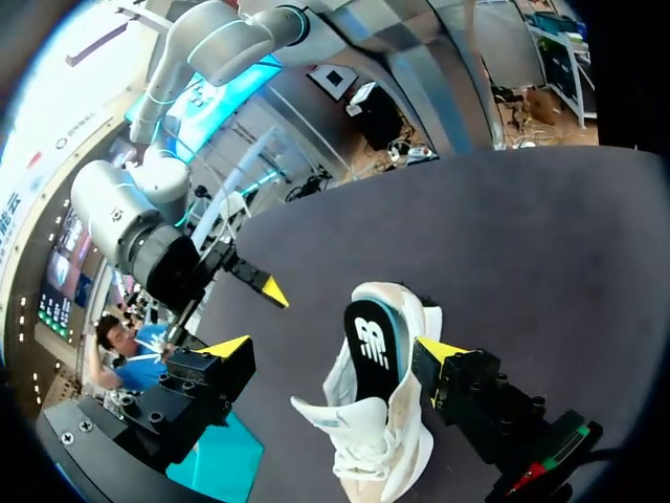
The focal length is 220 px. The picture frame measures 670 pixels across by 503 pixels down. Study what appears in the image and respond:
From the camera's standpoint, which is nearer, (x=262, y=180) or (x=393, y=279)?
(x=393, y=279)

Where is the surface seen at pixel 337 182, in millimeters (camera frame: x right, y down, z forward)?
(46, -758, 2190)

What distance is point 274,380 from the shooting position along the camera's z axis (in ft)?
1.247

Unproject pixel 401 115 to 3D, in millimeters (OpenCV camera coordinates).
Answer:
(741, -1528, 1972)

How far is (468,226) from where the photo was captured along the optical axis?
0.288 metres

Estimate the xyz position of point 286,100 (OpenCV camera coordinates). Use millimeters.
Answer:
(-368, -1230, 1398)

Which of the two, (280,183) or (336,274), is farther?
(280,183)

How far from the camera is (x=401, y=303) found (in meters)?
0.199

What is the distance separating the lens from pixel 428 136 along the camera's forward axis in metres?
0.664

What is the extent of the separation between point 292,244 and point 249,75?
1418 mm

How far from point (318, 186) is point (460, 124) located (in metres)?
2.015

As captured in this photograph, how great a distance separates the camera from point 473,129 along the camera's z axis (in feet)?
1.673

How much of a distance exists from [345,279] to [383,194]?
197 mm

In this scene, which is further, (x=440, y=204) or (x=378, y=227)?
(x=378, y=227)

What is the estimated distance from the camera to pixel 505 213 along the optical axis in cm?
25.2

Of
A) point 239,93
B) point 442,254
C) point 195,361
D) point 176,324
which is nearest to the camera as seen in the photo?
point 195,361

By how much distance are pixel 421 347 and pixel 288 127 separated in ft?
6.591

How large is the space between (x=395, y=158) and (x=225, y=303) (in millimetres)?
1702

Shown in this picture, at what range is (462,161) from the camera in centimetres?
34.7

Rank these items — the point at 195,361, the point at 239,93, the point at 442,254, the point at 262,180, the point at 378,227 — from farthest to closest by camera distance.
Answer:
the point at 262,180
the point at 239,93
the point at 378,227
the point at 442,254
the point at 195,361

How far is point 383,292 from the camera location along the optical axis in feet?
0.656

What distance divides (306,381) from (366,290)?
236mm

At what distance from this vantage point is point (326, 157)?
1917 mm
